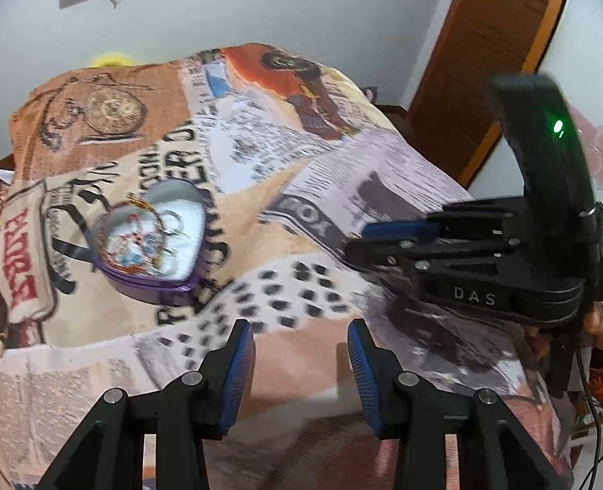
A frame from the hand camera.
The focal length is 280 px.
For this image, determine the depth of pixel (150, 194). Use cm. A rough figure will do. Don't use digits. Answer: Twenty centimetres.
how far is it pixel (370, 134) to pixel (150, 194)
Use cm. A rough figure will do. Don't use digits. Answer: Thirty-two centimetres.
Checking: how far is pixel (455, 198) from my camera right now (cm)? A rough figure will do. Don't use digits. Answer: Thirty-one centimetres.
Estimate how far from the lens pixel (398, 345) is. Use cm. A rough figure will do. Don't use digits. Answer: Fifteen centimetres.
